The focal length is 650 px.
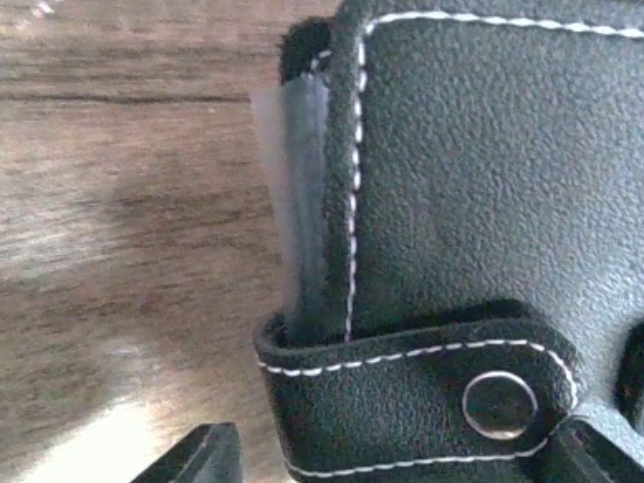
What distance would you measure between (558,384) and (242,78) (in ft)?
0.240

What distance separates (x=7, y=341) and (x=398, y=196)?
0.061m

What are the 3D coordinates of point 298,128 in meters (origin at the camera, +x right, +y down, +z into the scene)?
(-0.003, -0.015, 0.088)

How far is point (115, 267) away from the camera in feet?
0.348

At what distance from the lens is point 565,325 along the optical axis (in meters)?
0.083

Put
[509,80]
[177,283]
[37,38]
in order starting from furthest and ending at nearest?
[177,283] > [37,38] > [509,80]

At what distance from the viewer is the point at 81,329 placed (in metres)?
0.105

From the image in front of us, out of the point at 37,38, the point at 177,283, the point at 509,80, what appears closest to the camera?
the point at 509,80

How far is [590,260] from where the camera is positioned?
80mm

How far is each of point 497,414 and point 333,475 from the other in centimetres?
2.4

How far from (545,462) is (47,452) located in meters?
0.074

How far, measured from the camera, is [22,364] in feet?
0.328

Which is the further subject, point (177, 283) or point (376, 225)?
point (177, 283)

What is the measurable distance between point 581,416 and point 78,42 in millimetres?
89

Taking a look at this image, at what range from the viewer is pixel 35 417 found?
0.102 metres

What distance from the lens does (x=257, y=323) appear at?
0.125 m

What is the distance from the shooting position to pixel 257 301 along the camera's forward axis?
0.124 metres

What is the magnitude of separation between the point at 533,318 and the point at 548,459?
18 millimetres

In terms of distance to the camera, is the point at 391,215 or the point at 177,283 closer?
the point at 391,215

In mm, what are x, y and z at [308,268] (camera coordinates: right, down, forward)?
(-2, 4, 92)

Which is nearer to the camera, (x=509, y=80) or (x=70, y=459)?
(x=509, y=80)

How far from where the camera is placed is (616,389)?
8.5cm

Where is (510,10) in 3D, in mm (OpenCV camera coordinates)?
(20, -25, 68)
